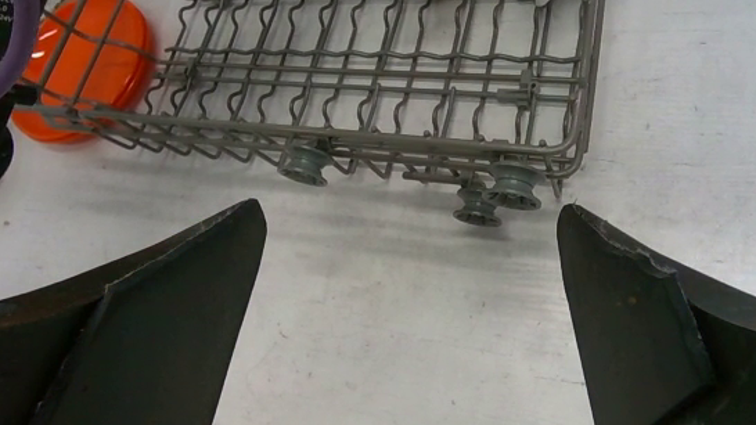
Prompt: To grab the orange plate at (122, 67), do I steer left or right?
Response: left

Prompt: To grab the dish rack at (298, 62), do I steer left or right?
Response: left

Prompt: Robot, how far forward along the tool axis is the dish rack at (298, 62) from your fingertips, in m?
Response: 0.254 meters

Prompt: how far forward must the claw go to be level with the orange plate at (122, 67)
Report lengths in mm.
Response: 276 millimeters

